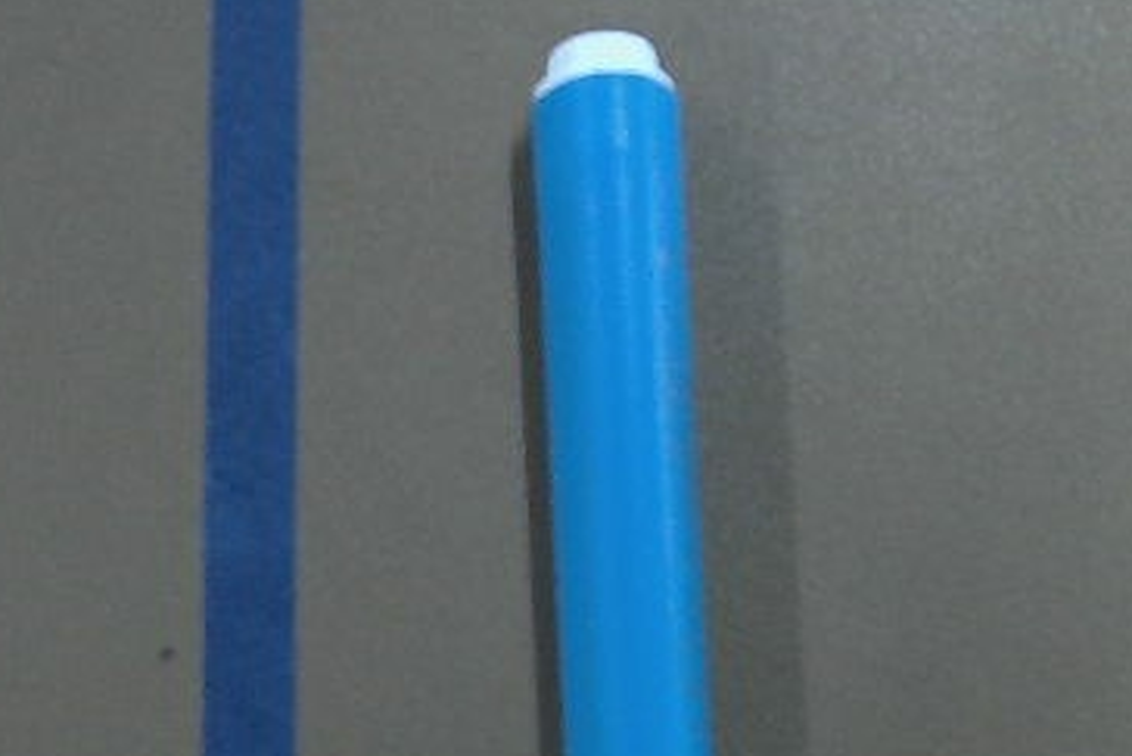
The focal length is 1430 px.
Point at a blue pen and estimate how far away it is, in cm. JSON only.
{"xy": [623, 682], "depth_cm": 14.4}
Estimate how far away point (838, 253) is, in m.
0.160
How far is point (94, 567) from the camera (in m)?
0.157
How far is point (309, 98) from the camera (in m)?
0.161
